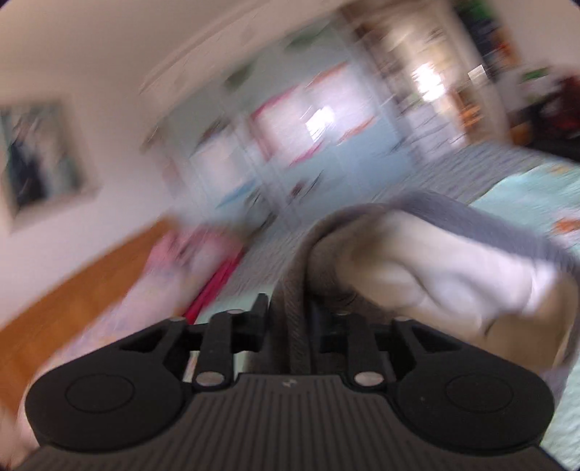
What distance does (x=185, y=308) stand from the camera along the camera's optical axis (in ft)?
3.80

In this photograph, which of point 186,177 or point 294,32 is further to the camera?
point 186,177

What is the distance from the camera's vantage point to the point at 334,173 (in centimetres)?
236.4

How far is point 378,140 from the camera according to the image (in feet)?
7.23

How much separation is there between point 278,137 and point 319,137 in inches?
14.70

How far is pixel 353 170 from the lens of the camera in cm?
232.8

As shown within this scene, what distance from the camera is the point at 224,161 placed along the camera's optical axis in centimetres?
247.5

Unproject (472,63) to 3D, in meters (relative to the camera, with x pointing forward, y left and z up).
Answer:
(1.647, -1.643, 1.571)

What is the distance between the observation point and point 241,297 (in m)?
1.13

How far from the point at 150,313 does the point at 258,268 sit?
59.7cm

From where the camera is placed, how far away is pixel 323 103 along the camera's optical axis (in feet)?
7.07

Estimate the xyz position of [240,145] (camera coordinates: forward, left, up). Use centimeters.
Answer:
(239.2, 47.0, 85.7)

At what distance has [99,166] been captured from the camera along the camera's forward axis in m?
1.57

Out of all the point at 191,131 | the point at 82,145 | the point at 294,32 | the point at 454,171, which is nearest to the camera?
the point at 454,171

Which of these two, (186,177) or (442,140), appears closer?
(442,140)

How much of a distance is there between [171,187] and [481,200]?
233.0cm

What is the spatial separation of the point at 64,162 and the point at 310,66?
2.10m
